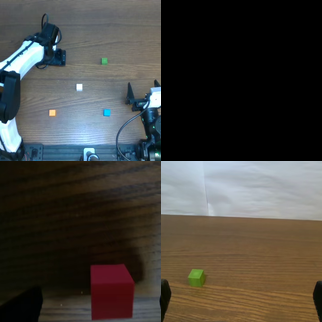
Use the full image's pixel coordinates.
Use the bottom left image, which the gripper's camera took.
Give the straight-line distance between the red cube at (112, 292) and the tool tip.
0.6 inches

